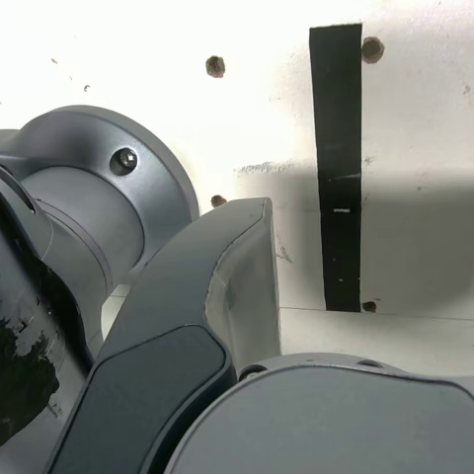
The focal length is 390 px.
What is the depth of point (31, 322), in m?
0.130
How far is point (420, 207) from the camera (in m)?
0.180
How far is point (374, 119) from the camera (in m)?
0.162
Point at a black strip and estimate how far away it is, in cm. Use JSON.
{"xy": [335, 44], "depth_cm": 14.9}
